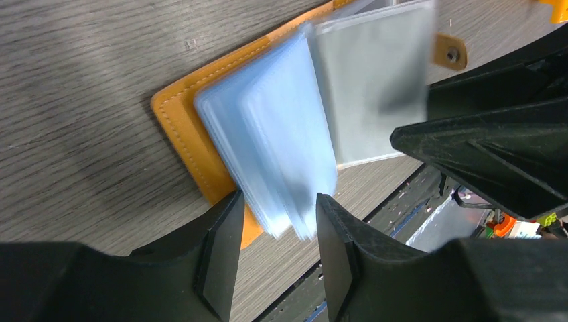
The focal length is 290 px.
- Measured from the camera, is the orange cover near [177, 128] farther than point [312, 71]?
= Nope.
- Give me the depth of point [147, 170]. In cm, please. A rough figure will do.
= 12
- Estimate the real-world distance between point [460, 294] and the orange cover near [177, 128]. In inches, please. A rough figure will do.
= 4
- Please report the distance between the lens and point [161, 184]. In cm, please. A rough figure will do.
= 13
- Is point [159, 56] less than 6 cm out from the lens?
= Nope.
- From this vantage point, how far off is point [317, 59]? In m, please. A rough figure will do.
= 0.15
